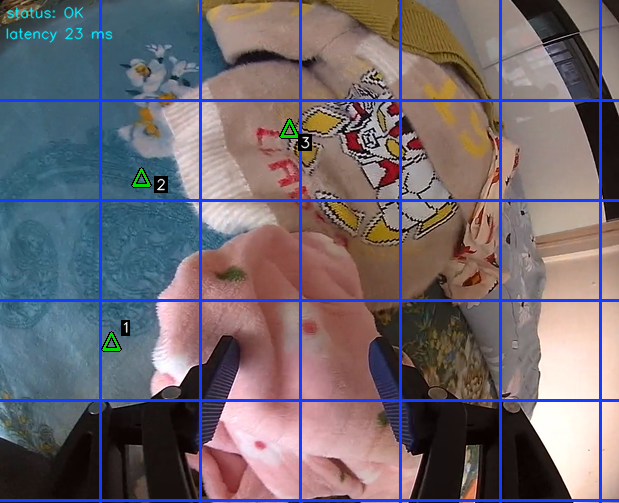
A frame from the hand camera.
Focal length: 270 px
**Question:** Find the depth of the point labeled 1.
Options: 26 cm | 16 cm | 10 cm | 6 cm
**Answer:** 16 cm

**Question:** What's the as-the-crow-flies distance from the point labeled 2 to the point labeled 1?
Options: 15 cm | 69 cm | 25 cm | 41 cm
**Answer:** 15 cm

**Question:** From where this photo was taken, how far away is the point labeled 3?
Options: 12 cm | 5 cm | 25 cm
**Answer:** 25 cm

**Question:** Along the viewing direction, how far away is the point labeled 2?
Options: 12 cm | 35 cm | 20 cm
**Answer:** 20 cm

